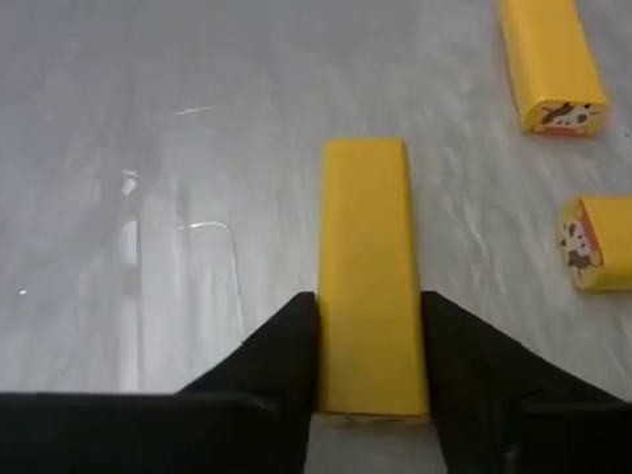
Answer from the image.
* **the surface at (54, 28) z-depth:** 17.4 centimetres.
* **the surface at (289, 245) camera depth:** 12.1 centimetres.
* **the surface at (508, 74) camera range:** 15.4 centimetres.
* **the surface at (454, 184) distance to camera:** 13.0 centimetres.
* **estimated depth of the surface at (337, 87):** 15.3 centimetres.
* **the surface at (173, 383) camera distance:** 10.2 centimetres.
